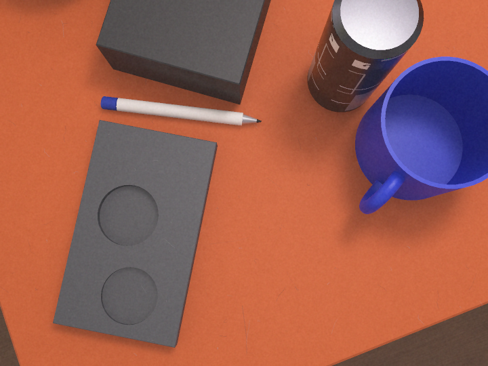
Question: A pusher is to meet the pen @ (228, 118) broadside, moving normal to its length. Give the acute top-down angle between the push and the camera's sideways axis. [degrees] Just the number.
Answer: 85

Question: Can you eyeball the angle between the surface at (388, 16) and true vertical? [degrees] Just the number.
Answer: 90

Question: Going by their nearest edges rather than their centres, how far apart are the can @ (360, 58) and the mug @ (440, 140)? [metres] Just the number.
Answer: 0.006

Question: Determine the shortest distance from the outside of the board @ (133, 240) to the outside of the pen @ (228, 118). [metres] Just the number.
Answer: 0.011

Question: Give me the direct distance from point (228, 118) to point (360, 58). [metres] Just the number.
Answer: 0.141

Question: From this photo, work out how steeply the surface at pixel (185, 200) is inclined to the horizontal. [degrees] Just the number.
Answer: 0

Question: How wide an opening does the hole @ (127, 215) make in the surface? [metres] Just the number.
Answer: 0.046

